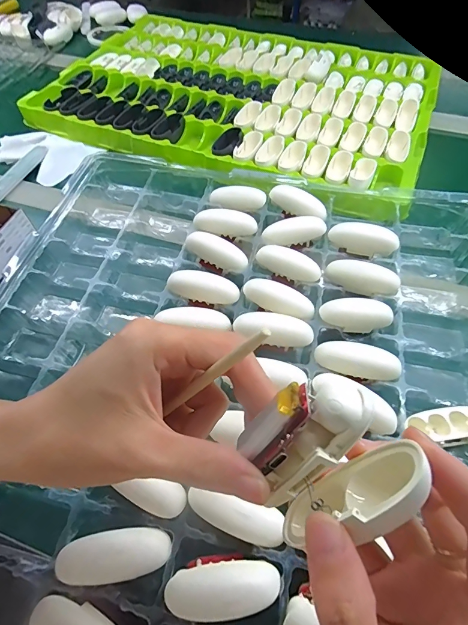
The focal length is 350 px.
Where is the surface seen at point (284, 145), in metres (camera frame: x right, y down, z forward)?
(0.069, -0.228, 0.477)

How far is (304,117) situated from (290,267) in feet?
0.999

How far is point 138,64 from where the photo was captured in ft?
2.030

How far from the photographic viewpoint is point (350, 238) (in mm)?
357

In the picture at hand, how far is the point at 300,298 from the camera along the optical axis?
31.8 centimetres

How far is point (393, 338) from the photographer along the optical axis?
11.90 inches

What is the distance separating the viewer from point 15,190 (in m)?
0.458

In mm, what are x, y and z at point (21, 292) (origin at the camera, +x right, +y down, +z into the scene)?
(-212, -19, 346)

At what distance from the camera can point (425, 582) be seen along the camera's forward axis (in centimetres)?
13.2

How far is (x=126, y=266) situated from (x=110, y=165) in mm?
154

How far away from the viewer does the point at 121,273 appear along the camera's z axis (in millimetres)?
383

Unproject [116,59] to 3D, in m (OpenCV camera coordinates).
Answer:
(-0.212, -0.456, 0.629)

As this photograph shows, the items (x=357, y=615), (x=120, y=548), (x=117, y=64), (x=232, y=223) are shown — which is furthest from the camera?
(x=117, y=64)

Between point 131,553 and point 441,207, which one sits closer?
point 131,553

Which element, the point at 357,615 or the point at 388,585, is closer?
the point at 357,615

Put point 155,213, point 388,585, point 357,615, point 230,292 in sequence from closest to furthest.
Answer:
1. point 357,615
2. point 388,585
3. point 230,292
4. point 155,213

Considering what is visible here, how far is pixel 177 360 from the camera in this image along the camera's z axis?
13.8 cm

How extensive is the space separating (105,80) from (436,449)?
0.712m

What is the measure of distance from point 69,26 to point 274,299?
2.646 ft

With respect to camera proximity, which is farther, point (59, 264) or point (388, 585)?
point (59, 264)

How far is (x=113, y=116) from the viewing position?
51.3 centimetres

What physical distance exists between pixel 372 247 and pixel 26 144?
501 millimetres

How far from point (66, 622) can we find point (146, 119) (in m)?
0.558
